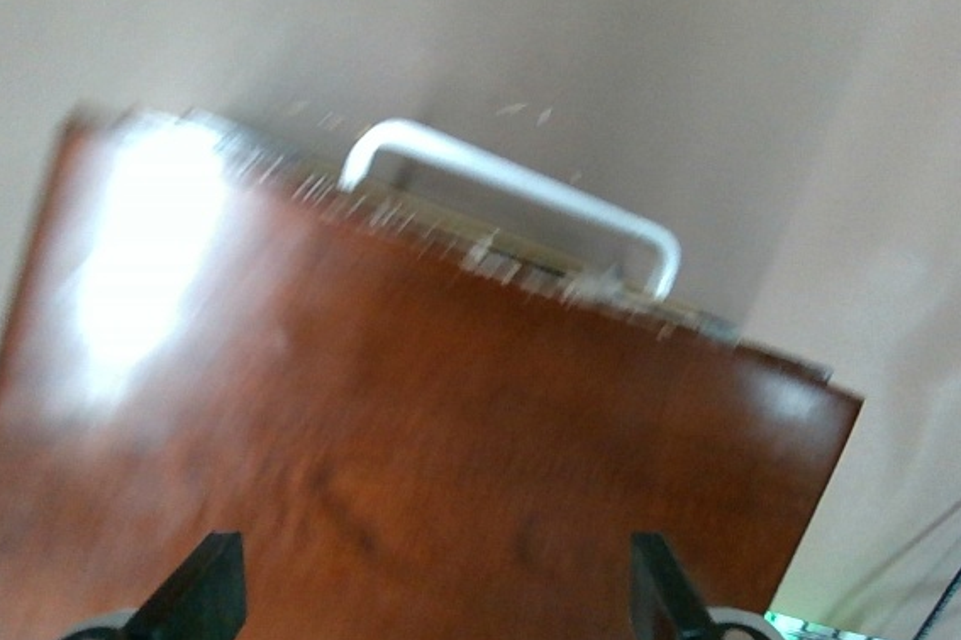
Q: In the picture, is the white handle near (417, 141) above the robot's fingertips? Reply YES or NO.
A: YES
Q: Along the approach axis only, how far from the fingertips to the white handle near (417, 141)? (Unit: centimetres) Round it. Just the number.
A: 14
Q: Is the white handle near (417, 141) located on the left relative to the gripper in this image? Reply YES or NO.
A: YES
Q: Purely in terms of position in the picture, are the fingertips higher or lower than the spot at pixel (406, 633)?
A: higher
